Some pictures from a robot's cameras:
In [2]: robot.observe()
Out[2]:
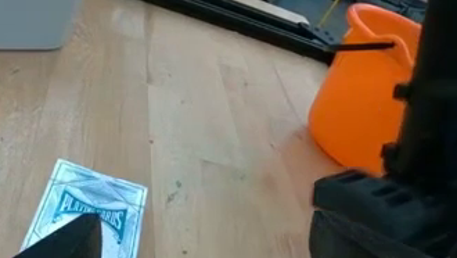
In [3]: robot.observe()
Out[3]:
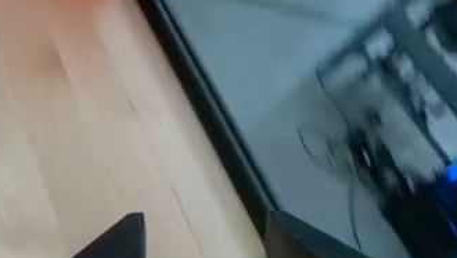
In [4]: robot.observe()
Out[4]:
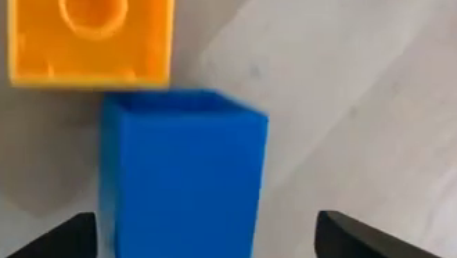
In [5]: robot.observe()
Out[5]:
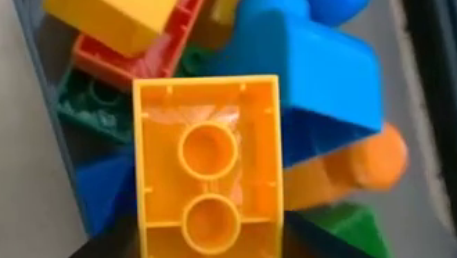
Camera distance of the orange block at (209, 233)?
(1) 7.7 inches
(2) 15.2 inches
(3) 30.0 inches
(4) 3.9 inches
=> 4
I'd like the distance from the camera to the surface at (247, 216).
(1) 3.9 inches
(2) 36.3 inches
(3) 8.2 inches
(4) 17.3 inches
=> 1
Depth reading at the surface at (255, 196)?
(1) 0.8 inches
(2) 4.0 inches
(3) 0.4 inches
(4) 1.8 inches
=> 2
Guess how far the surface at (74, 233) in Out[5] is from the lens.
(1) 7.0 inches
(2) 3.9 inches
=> 1
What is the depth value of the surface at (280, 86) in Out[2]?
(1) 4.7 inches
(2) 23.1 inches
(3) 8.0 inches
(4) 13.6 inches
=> 2
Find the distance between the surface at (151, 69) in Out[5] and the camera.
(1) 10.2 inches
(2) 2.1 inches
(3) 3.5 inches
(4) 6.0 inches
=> 4
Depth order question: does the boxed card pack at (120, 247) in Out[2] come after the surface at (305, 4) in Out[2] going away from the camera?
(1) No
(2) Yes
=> 1
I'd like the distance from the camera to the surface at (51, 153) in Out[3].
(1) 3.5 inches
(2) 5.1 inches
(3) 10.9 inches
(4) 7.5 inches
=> 3
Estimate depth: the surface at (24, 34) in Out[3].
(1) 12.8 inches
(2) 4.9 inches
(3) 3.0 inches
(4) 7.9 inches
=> 1
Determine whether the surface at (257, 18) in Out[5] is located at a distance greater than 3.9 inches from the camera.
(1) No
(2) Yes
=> 2
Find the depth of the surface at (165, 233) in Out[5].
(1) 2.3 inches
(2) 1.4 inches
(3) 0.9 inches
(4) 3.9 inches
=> 4
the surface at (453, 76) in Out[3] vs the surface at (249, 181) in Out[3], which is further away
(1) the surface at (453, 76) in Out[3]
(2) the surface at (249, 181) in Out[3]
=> 1
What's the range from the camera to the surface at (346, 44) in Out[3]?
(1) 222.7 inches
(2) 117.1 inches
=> 2
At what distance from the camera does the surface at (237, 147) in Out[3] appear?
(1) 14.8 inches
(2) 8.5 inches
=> 1
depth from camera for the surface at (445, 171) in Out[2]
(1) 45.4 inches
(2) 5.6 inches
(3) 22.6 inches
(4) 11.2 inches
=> 4
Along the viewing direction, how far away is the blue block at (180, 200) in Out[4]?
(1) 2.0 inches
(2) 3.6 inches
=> 2
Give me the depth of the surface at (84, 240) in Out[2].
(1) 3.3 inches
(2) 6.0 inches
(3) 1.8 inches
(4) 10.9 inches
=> 1
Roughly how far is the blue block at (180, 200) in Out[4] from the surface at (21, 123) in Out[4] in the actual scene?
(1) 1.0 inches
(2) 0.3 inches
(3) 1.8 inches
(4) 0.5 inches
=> 3
